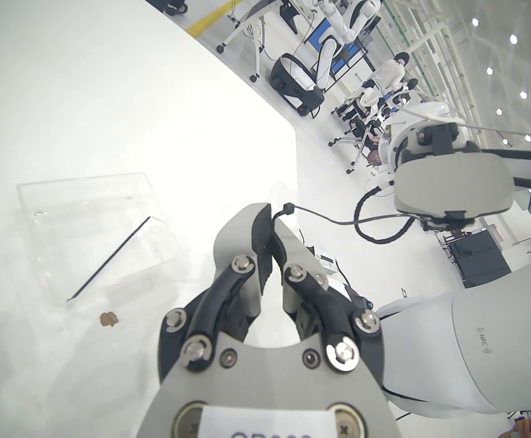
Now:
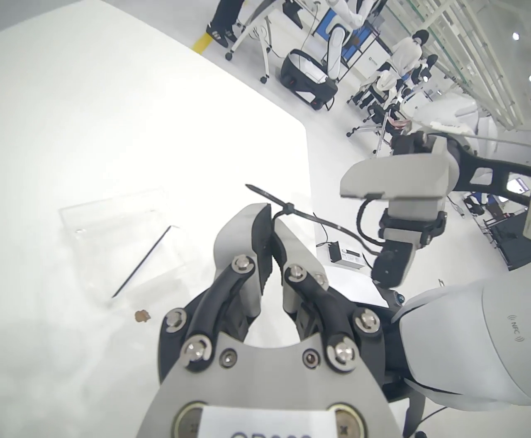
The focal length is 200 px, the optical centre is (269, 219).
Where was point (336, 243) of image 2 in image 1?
[312, 248]
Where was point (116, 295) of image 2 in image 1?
[78, 294]
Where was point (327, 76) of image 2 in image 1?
[315, 85]
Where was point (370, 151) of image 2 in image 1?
[348, 162]
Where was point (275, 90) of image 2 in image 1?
[263, 90]
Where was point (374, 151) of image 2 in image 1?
[352, 162]
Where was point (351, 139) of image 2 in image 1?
[333, 148]
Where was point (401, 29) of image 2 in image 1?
[387, 51]
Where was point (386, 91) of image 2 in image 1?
[368, 107]
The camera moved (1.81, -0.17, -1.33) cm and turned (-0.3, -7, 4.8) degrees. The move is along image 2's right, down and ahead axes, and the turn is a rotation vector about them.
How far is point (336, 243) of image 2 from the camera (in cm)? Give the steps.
Match in image 1: (312, 248)
Lens distortion: small
Without the rotation = (312, 248) rotated by (0.3, 7, -4.8) degrees = (341, 243)
Disparity in x = 341 − 336 = 5 px, too small to triangulate
Depth by eye ≈ 133.9 cm
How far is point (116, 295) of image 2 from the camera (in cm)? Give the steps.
Match in image 1: (78, 294)
Lens distortion: too large to triangulate
Depth by eye ≈ 18.7 cm
